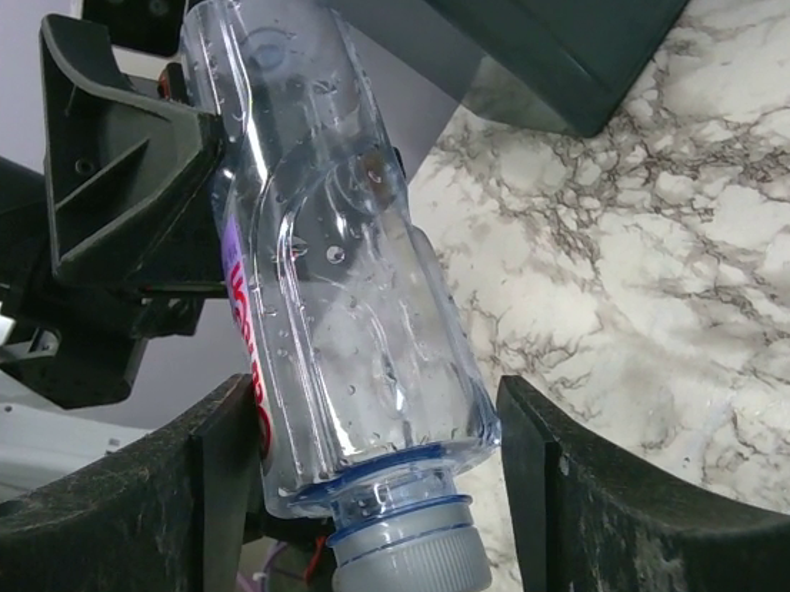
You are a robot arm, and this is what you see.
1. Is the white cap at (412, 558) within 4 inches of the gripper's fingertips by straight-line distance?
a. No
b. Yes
b.
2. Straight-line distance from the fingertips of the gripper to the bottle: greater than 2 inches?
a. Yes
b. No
b.
